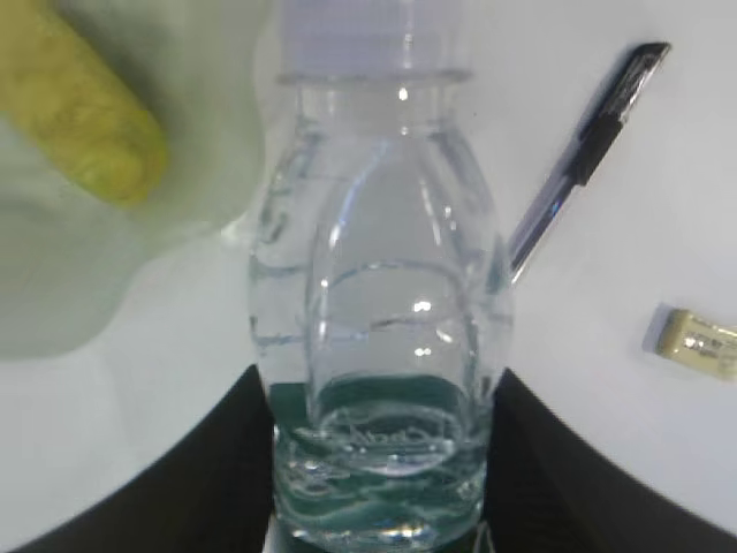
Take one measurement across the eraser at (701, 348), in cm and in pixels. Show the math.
True size: about 2.1 cm
Endpoints: (693, 369), (711, 323)
Apparent size = sqrt((711 - 693)^2 + (369 - 323)^2) = 49 px
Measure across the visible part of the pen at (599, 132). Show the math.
True size: about 11.0 cm
Endpoints: (511, 265), (659, 42)
Apparent size = sqrt((659 - 511)^2 + (265 - 42)^2) = 268 px
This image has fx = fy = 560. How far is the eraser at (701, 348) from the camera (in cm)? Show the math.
Depth = focal length * true size / apparent size = 560 * 2.1 / 49 = 24.0 cm
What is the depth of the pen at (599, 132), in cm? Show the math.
Depth = focal length * true size / apparent size = 560 * 11.0 / 268 = 23.0 cm
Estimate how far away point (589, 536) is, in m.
0.064
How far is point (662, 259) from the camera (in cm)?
25.1
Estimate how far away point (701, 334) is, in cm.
24.5
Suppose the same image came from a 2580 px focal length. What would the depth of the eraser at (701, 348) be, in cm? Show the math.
Depth = focal length * true size / apparent size = 2580 * 2.1 / 49 = 110.6 cm
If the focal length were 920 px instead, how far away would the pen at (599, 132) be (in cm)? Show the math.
Depth = focal length * true size / apparent size = 920 * 11.0 / 268 = 37.8 cm
